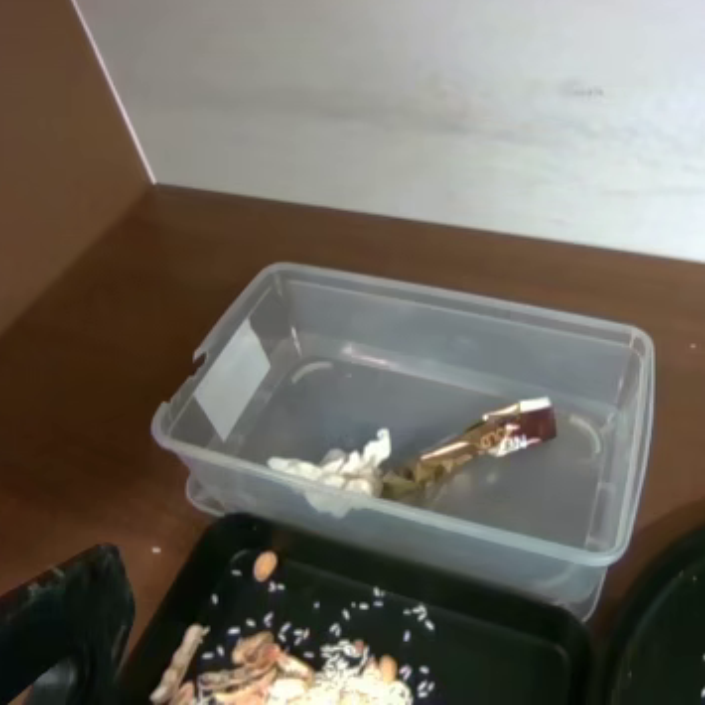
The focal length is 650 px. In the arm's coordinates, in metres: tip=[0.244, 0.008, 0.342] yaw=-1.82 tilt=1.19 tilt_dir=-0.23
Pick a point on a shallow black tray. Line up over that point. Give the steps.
Shallow black tray: pixel (501, 652)
Where the gripper would land: below the picture
Error right in the picture: about 0.023 m
Error up in the picture: about 0.097 m
Picture right, in the arm's axes = (cos(yaw), sin(yaw)) = (cos(-1.82), sin(-1.82)) = (-0.247, -0.969)
Picture up, in the arm's axes = (-sin(yaw), cos(yaw)) = (0.969, -0.247)
Move = error right * picture right + error up * picture up = 0.023 * (-0.247, -0.969) + 0.097 * (0.969, -0.247) = (0.088, -0.046) m
New position = tip + move = (0.244, 0.008) + (0.088, -0.046) = (0.332, -0.038) m
Distance to move = sqrt(0.088^2 + (-0.046)^2) = 0.099 m
Lined up already (within 0.02 m)? 0.099 >= 0.02, so no
